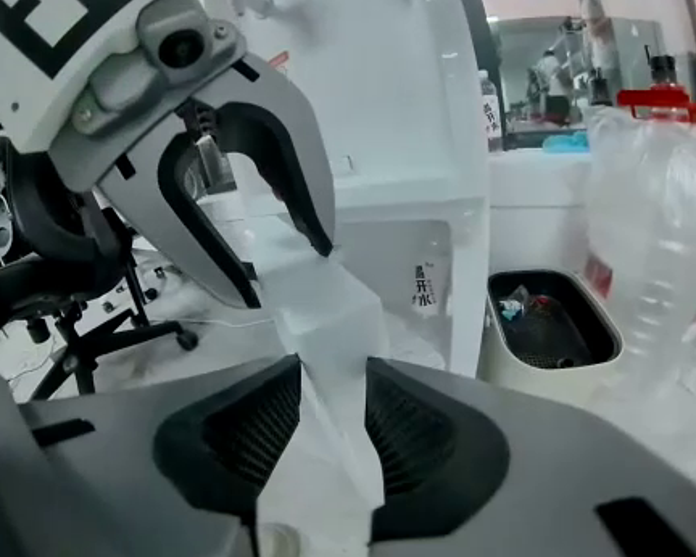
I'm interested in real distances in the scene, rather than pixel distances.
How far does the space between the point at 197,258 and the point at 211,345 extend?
745 mm

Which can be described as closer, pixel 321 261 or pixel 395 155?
pixel 321 261

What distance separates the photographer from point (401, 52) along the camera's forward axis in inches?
6.09

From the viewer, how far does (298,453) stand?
1.279ft

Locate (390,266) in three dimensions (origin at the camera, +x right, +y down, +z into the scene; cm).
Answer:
(7.5, -2.1, 42.4)

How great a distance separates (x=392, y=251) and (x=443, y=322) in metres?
0.149

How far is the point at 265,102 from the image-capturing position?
9.3cm

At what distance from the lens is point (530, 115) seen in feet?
1.911

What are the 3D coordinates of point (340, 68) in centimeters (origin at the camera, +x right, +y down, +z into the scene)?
(-0.6, -20.6, 18.7)

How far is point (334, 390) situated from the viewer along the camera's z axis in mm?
116

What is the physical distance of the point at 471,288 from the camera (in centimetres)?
26.5

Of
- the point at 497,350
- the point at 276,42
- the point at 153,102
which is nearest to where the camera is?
the point at 153,102

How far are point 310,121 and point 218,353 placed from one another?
0.743 metres

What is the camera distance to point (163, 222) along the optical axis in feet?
0.278

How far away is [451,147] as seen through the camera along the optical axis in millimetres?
176

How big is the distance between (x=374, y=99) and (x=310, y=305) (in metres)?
0.201

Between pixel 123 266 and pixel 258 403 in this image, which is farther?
pixel 123 266

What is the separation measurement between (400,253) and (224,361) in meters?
0.571

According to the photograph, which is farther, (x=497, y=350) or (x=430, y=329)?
(x=430, y=329)

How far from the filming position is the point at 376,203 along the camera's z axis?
21.8 centimetres

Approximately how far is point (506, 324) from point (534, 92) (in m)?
0.835

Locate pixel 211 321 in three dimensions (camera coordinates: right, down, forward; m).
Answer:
(-0.498, 0.167, 0.828)

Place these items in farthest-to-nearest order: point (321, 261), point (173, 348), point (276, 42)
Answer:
point (173, 348), point (276, 42), point (321, 261)
